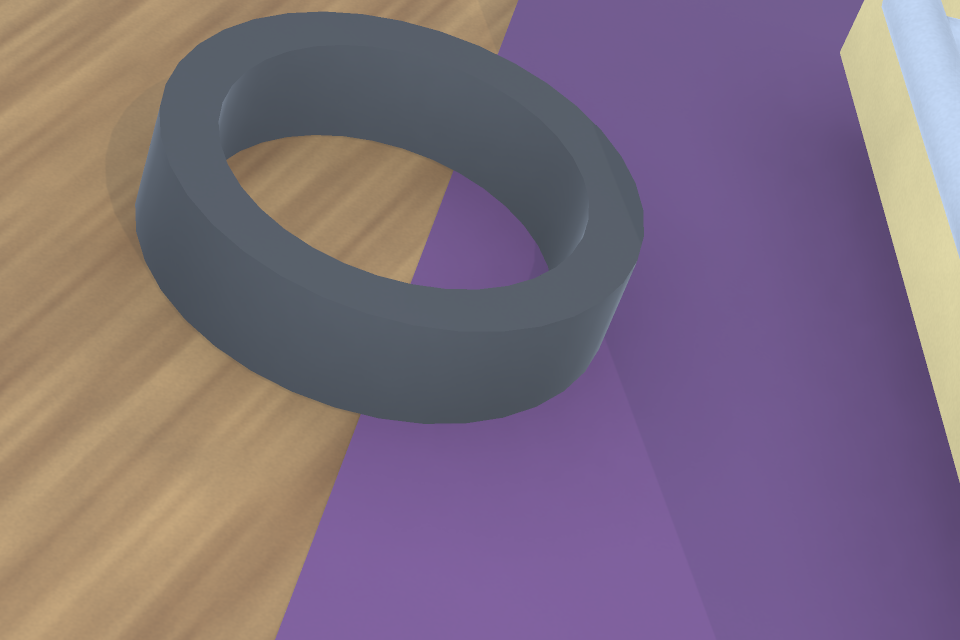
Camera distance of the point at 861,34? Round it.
56 cm
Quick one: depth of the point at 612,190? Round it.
48 cm
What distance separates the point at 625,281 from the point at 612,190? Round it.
3 cm
